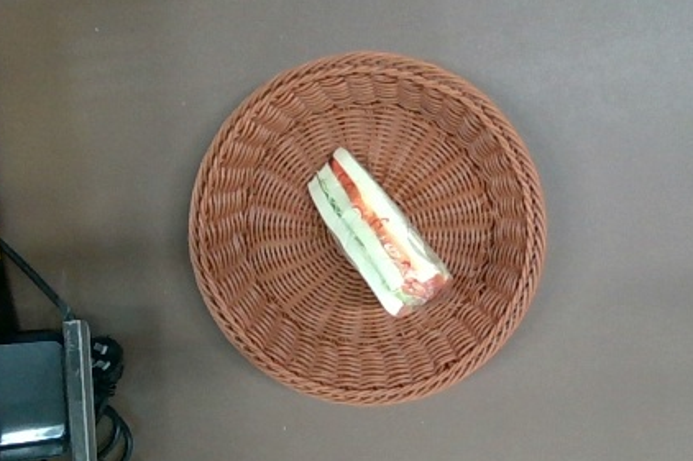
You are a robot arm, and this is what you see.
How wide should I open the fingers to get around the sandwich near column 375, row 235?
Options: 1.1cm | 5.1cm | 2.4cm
5.1cm

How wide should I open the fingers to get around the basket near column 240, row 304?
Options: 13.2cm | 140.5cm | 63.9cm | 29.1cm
29.1cm

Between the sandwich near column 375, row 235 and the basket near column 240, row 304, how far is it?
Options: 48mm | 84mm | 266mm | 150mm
150mm

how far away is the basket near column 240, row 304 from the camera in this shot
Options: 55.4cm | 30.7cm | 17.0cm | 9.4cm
55.4cm

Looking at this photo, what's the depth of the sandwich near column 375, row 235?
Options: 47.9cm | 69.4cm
47.9cm

